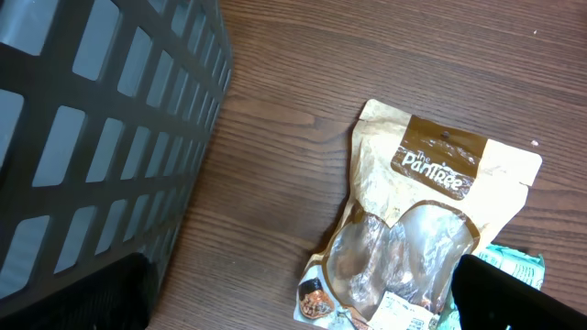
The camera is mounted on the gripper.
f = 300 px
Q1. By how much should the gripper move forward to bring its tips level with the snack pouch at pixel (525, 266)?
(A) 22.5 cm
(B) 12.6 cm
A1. B

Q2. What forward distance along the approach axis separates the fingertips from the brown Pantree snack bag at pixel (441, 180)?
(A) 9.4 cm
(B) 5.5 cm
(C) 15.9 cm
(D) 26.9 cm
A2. C

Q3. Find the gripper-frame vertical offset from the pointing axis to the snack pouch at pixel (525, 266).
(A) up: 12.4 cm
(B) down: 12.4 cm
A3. B

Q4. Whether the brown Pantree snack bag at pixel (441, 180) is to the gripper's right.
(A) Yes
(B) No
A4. A

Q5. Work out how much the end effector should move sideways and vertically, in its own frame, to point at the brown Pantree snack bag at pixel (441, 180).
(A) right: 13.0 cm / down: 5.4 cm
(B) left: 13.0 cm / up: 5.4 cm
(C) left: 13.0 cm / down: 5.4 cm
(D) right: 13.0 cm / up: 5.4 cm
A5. A

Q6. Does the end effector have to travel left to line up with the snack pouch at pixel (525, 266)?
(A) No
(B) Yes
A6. A

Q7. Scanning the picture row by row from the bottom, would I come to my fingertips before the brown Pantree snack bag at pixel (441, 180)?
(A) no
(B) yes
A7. B

